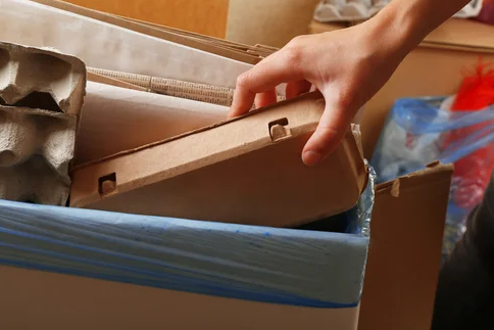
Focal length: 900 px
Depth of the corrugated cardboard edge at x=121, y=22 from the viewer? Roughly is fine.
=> 811mm
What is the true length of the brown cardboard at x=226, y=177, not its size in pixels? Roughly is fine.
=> 215mm
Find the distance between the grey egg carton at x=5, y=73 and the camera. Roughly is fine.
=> 660mm
